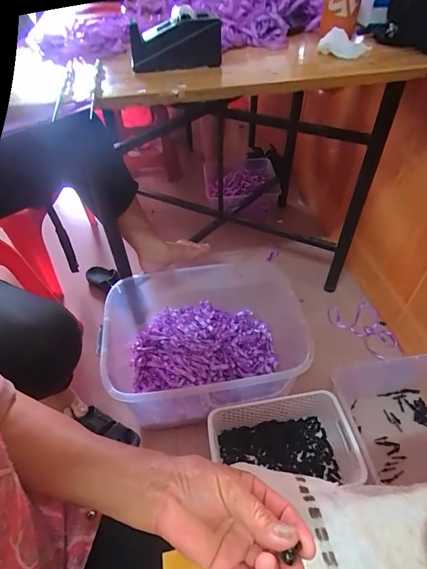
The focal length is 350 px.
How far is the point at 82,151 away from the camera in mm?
793

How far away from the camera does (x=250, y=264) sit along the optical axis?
1.219 metres

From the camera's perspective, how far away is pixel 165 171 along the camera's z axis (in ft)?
5.911

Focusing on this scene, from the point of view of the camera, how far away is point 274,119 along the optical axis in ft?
2.974

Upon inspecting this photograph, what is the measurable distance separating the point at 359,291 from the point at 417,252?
0.209 metres

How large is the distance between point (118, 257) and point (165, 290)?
12.56 inches

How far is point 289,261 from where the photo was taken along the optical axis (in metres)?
1.246

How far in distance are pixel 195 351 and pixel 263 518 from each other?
653 millimetres

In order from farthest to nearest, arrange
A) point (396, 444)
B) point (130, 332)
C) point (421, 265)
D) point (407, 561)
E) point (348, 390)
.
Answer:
point (421, 265)
point (130, 332)
point (348, 390)
point (396, 444)
point (407, 561)

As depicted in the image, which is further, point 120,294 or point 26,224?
point 26,224

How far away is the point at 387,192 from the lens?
3.254 ft

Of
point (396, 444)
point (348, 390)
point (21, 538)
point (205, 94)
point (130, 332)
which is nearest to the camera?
point (21, 538)

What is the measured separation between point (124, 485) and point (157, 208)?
126.6 cm

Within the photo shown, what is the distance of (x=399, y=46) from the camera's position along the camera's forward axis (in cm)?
58.2

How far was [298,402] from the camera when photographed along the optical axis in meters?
0.839

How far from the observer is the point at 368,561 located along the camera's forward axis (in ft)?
1.026

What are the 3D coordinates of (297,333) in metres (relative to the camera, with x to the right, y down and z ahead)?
(0.255, 0.149, 1.051)

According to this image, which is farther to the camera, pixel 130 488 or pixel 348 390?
pixel 348 390

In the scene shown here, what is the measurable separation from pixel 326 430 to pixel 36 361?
68.1 cm

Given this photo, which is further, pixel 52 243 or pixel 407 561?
pixel 52 243

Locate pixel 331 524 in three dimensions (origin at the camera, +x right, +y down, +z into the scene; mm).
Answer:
(114, 231, 333)

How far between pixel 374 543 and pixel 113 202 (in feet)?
2.561

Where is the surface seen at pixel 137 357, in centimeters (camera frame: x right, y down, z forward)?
(-20.7, 20.0, 94.3)
